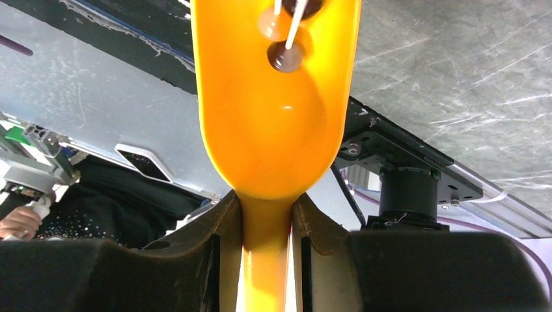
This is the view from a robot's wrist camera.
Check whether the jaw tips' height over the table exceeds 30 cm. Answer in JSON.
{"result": false}

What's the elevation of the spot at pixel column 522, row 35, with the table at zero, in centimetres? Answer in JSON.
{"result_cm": 0.0}

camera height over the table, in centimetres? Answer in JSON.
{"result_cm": 17.9}

